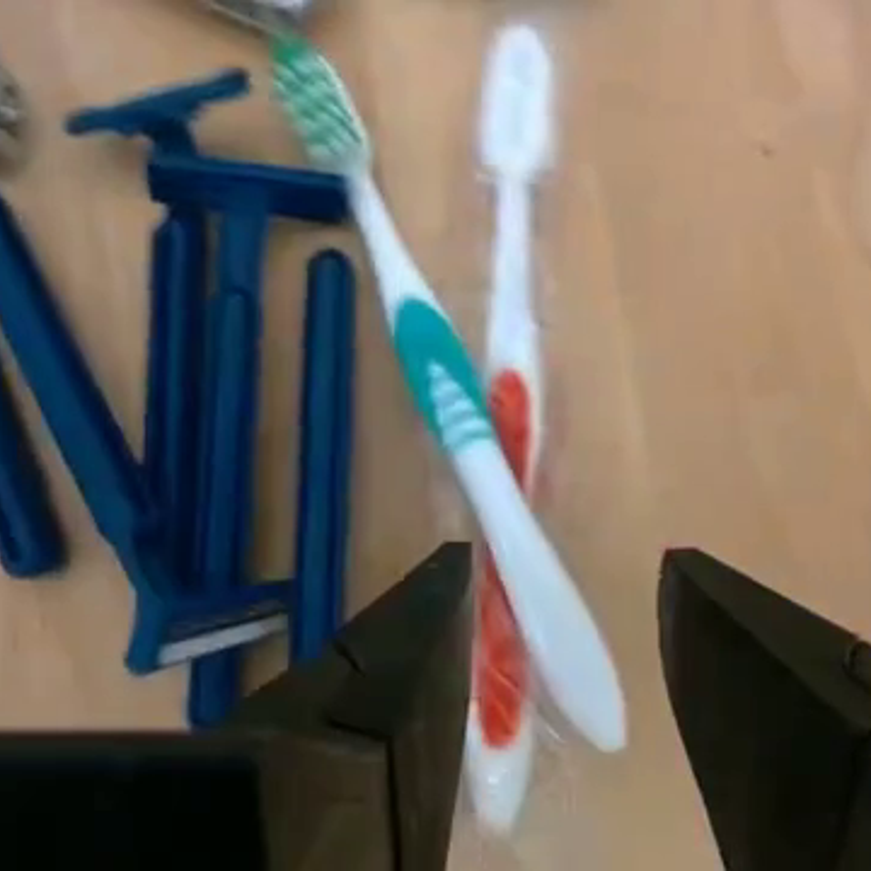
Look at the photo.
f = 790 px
| lateral correction for the green handle @ (431, 385) (cm; use signs: + is left) | 2 |
